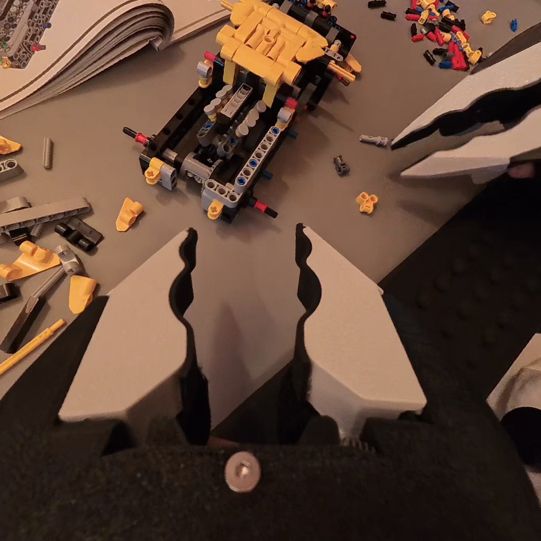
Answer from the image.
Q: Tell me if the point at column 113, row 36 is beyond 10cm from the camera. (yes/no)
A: yes
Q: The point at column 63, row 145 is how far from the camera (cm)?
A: 20.3
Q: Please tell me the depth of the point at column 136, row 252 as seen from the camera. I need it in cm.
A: 19.7
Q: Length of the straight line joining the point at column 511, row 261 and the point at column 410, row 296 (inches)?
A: 3.9
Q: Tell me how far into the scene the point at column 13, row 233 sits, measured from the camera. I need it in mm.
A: 174
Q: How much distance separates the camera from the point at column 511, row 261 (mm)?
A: 254
